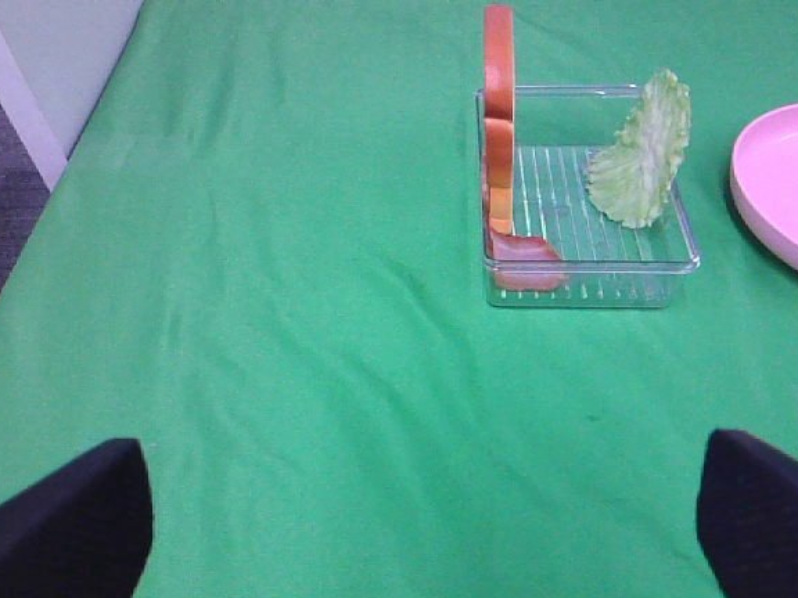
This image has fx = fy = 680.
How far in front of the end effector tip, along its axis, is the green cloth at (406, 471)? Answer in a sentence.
In the gripper's forward direction, the gap from the tips to the green cloth at (406, 471) measures 22.3 centimeters.
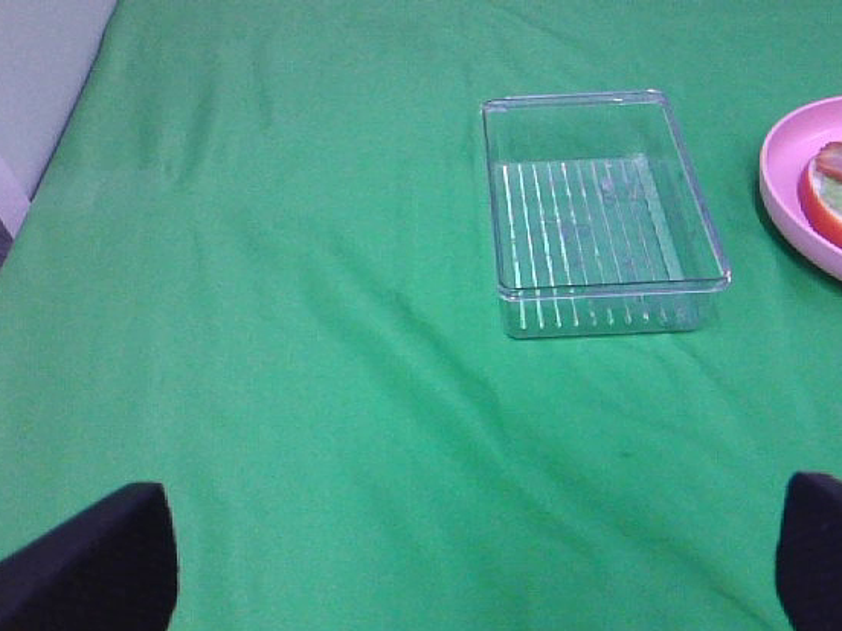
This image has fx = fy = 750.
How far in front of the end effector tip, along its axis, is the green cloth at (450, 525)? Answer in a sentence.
In the gripper's forward direction, the gap from the tips to the green cloth at (450, 525) measures 22.3 centimeters.
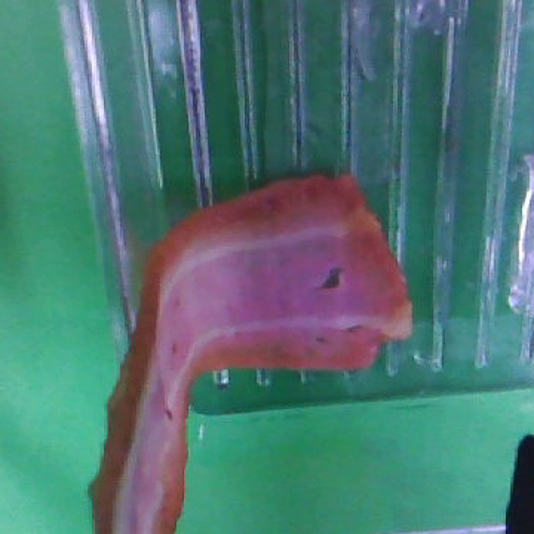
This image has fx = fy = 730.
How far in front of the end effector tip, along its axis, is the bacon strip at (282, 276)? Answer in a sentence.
In the gripper's forward direction, the gap from the tips to the bacon strip at (282, 276) measures 6.0 centimeters.
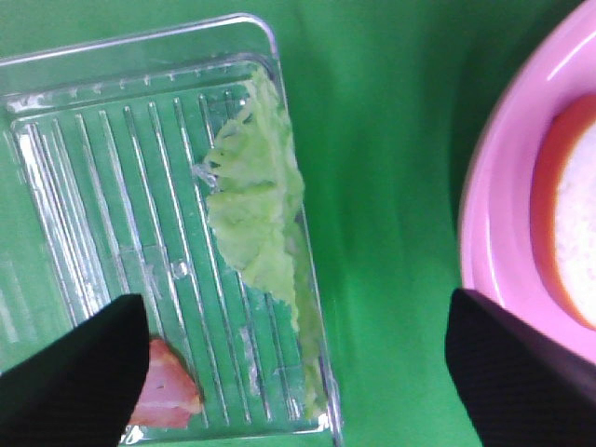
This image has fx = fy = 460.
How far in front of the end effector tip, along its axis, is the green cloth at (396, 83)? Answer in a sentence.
In the gripper's forward direction, the gap from the tips to the green cloth at (396, 83) measures 8.9 centimeters.
